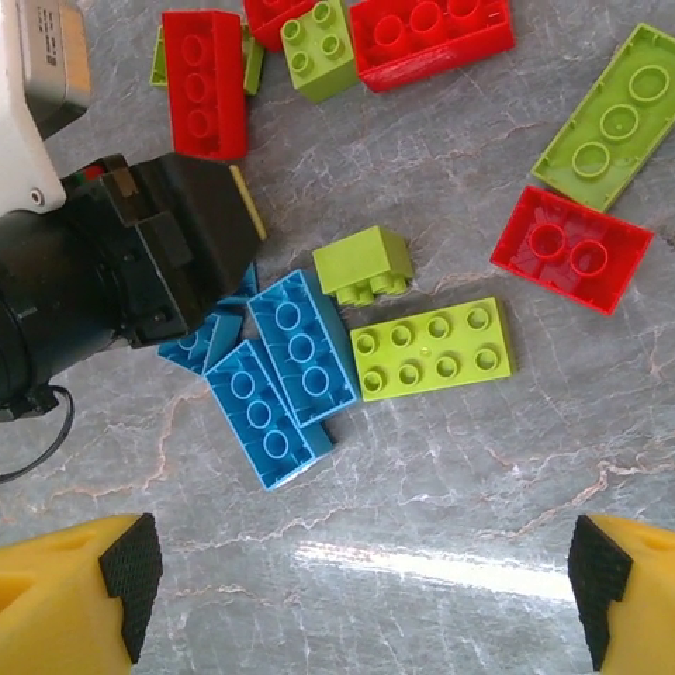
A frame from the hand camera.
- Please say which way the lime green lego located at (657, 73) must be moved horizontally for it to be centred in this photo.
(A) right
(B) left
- B
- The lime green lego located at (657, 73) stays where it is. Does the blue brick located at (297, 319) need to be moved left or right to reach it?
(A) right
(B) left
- A
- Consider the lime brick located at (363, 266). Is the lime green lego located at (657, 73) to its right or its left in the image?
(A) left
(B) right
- B
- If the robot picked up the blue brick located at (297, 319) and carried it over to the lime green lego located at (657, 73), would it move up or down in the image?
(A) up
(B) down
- A
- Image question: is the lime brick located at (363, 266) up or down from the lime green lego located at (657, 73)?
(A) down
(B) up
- A
